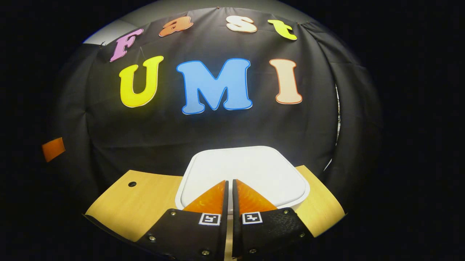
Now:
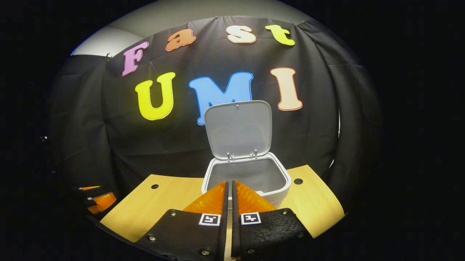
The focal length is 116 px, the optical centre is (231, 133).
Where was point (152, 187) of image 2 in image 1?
[129, 184]
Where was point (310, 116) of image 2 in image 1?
[309, 113]
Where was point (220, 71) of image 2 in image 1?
[214, 57]
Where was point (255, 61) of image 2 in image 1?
[253, 50]
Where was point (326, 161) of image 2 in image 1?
[323, 162]
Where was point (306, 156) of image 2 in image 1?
[303, 155]
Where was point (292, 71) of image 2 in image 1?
[293, 64]
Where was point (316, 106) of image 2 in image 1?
[316, 102]
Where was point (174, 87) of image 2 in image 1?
[161, 72]
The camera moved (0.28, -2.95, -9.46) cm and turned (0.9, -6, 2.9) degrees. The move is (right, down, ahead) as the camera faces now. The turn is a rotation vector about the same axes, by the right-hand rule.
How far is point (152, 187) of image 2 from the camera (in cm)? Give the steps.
Match in image 1: (129, 184)
Lens distortion: too large to triangulate
Depth ≈ 54.5 cm
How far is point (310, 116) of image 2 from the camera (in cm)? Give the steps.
Match in image 1: (309, 113)
Lens distortion: too large to triangulate
Depth ≈ 61.2 cm
